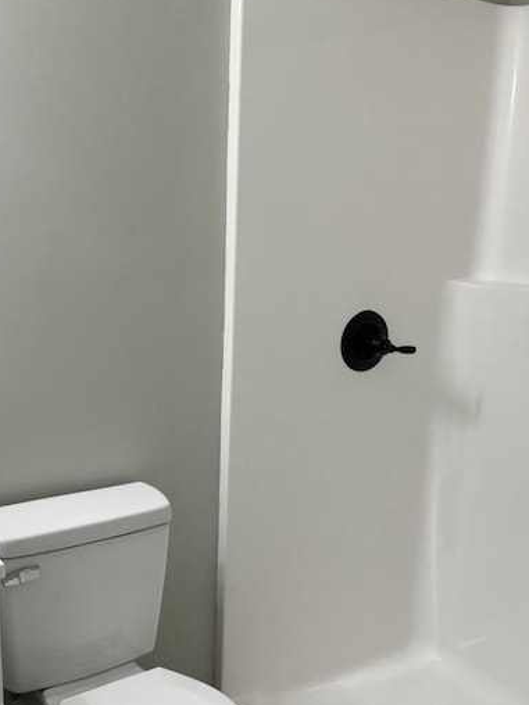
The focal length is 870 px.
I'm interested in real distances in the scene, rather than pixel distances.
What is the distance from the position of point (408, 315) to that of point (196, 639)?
97cm

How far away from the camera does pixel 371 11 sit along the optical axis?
2.02 meters

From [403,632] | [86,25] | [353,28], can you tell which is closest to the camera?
[86,25]

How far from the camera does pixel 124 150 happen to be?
5.85 feet

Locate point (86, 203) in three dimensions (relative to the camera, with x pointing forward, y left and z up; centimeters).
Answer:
(175, 35, 29)

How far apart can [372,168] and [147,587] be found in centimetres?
110

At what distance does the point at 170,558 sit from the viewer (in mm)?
1969

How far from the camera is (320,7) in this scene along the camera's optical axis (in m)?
1.94

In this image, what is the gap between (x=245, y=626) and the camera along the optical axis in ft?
6.79

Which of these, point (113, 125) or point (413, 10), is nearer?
point (113, 125)

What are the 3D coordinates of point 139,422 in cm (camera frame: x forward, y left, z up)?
(189, 27, -15)

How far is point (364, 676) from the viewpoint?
7.55 ft

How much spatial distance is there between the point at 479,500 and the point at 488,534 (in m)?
0.09

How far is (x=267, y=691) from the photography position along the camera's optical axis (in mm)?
2145

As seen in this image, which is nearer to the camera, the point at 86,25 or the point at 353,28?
the point at 86,25

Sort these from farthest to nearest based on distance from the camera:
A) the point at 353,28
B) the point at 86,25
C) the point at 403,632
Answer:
the point at 403,632, the point at 353,28, the point at 86,25

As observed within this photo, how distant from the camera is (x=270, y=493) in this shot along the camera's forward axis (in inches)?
81.0

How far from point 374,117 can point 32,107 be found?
0.80 meters

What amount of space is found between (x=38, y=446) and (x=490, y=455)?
116 centimetres

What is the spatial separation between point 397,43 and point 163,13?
59 cm

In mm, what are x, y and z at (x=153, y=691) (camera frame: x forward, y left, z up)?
(1611, 213, -649)

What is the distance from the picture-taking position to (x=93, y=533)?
1.66 meters

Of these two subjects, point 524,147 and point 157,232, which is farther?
point 524,147
